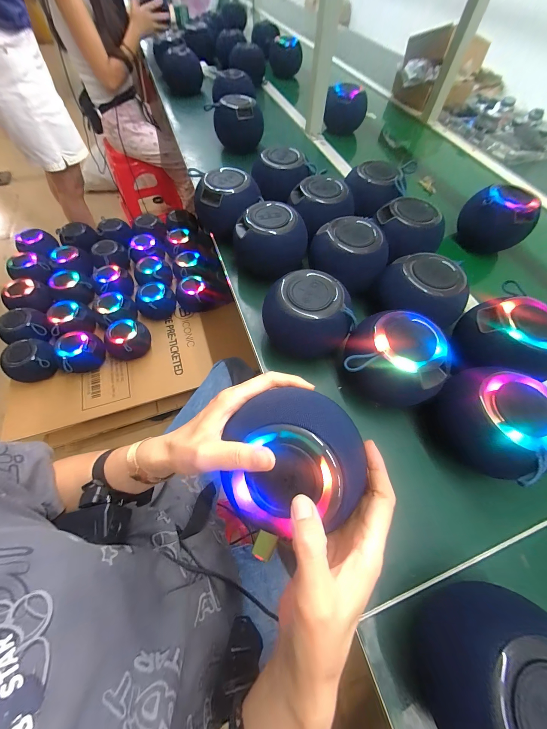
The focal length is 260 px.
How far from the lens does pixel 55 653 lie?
173mm

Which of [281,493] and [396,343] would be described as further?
[396,343]

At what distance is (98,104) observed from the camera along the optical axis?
1199 mm

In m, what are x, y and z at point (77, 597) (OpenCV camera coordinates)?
(-0.152, 0.181, 0.202)

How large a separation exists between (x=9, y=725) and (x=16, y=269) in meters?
1.200

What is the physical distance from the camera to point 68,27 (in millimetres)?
969

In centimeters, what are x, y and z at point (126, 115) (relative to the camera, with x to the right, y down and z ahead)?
(-68.4, -115.8, 121.1)

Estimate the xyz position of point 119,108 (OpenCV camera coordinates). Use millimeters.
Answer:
(-697, -1160, 1179)

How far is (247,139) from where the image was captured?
760 millimetres

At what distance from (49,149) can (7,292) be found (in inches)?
21.14

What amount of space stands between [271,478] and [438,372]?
24.5cm

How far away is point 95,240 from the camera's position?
3.402ft

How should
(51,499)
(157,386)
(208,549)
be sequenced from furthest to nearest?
(157,386)
(208,549)
(51,499)

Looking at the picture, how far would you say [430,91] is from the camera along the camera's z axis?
0.893m

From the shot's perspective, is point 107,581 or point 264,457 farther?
point 107,581

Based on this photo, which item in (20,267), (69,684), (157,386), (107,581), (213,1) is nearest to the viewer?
(69,684)

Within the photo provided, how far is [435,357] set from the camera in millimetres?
321

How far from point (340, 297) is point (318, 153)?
2.398 feet

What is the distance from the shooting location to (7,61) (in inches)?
31.32

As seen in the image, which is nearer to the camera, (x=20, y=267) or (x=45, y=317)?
(x=45, y=317)

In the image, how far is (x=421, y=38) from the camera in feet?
2.895

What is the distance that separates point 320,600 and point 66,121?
1.540 meters

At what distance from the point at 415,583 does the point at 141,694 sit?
0.912 ft
